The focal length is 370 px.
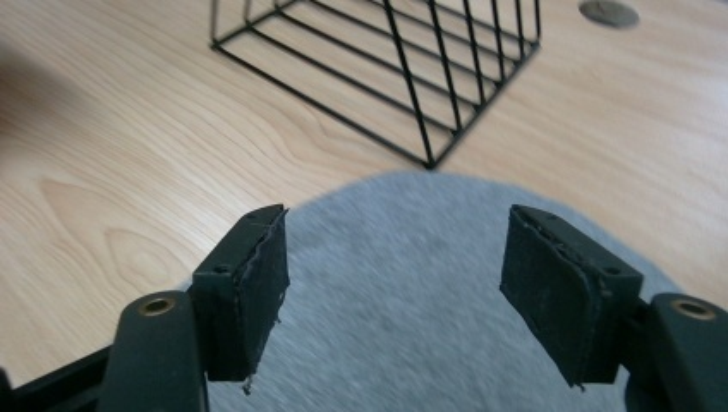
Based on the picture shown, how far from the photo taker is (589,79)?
0.27m

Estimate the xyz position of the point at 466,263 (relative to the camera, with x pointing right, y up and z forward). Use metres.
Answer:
(0.048, -0.027, 0.176)

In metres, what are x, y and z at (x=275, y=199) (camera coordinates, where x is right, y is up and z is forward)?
(-0.047, 0.003, 0.200)

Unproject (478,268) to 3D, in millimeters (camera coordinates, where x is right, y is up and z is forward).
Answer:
(54, -29, 174)

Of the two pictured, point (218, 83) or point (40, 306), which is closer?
point (40, 306)

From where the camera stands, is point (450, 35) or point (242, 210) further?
point (450, 35)

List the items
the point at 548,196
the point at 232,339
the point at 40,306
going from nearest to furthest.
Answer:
the point at 232,339, the point at 40,306, the point at 548,196

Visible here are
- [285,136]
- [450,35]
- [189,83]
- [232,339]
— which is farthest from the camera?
[450,35]

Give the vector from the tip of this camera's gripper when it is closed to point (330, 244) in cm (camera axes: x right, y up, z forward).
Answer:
(-2.5, -1.2, 6.7)

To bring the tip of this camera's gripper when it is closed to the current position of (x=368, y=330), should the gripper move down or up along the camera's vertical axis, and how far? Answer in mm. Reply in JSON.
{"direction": "down", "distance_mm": 46}

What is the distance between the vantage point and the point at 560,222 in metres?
0.09

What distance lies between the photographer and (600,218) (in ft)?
0.65

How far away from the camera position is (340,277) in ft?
0.56

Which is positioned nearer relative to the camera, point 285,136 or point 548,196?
point 548,196

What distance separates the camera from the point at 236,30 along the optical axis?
286mm

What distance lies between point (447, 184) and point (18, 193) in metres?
0.23

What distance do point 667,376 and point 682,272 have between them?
17.0cm

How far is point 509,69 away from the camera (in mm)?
268

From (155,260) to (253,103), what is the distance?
116 mm

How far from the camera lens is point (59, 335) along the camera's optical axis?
0.16m

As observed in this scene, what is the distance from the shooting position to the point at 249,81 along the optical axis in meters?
0.26

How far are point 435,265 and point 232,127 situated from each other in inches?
5.80

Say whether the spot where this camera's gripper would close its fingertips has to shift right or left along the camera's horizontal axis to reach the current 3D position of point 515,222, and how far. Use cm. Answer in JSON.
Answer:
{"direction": "right", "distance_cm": 3.1}

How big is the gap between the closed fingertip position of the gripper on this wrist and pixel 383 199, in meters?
0.08

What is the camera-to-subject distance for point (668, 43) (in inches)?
11.58

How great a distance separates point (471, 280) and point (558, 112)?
0.14 m

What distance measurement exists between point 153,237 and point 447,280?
0.14 meters
